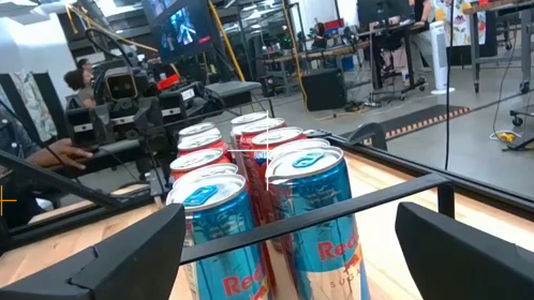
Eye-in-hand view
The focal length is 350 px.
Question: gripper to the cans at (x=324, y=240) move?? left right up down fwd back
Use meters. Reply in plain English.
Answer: Move the gripper 0.028 meters right, 0.071 meters down and 0.090 meters forward.

